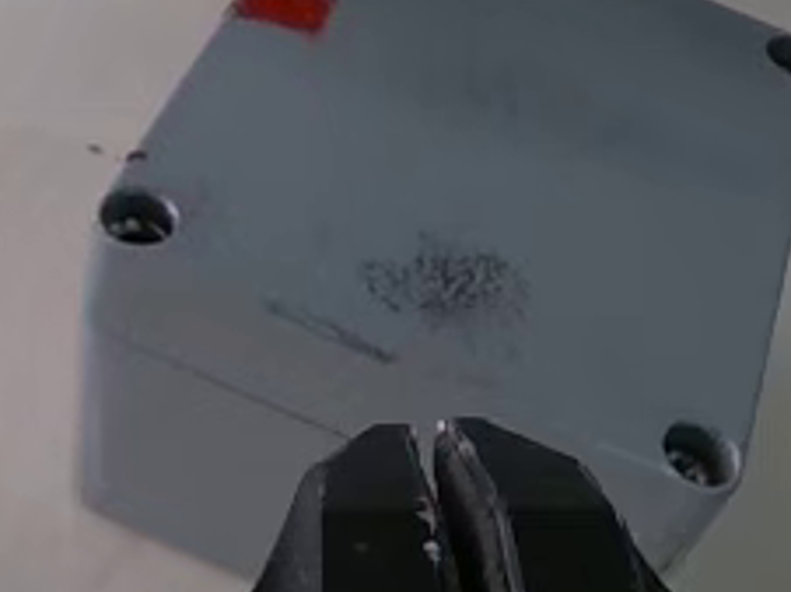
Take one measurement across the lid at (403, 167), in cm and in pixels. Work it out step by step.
Physical size ≈ 7.0 cm
Edge pixels: (187, 79), (773, 320)
Size in pixels = √((773 − 187)² + (320 − 79)²) = 634 px
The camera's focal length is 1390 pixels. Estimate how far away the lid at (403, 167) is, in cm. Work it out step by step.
Distance from the camera = focal length × physical size ÷ size in pixels = 1390 × 7.0 ÷ 634 = 15.3 cm
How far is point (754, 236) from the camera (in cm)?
15.7
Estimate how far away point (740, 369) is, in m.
0.145
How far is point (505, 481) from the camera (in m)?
0.082
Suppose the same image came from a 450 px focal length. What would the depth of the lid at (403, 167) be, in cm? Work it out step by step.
Distance from the camera = focal length × physical size ÷ size in pixels = 450 × 7.0 ÷ 634 = 5.0 cm
